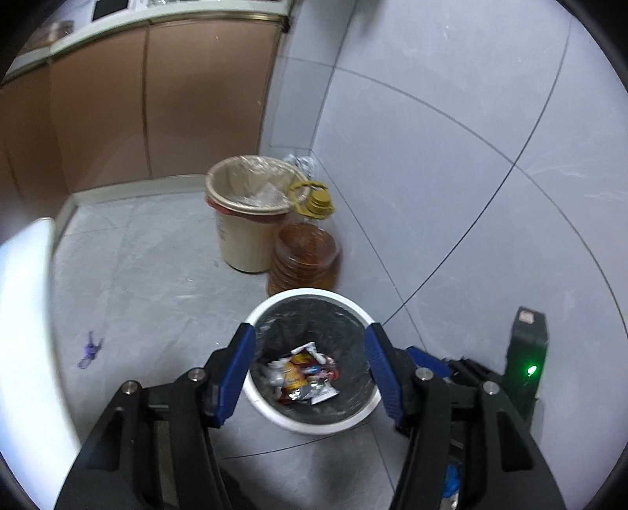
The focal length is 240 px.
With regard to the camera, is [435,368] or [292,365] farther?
[292,365]

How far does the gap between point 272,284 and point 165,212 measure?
56.7cm

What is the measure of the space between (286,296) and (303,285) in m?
0.183

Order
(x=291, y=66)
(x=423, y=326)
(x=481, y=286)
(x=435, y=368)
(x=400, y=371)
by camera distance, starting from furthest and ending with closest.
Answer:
(x=291, y=66)
(x=423, y=326)
(x=481, y=286)
(x=435, y=368)
(x=400, y=371)

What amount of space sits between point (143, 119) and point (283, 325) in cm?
84.5

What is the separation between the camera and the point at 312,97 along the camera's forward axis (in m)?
0.596

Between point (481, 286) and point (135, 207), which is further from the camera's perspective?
point (135, 207)

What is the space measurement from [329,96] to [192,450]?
763mm

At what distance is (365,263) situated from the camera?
51.7 cm

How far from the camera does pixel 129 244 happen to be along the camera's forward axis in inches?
26.68

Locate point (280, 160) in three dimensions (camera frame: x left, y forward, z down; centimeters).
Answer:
(10.0, 74.8, -34.7)

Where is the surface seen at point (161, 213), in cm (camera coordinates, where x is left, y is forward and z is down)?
(58.6, 80.6, -20.0)

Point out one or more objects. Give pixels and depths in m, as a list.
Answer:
- wall (431, 157): 0.310 m
- grey tiled floor (157, 275): 0.643 m

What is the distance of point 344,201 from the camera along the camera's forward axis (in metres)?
0.580

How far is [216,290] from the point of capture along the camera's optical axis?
2.195 feet

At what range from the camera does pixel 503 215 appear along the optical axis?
21.5 centimetres

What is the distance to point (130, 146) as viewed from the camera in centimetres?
63.8

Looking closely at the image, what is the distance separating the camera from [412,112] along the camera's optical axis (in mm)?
322
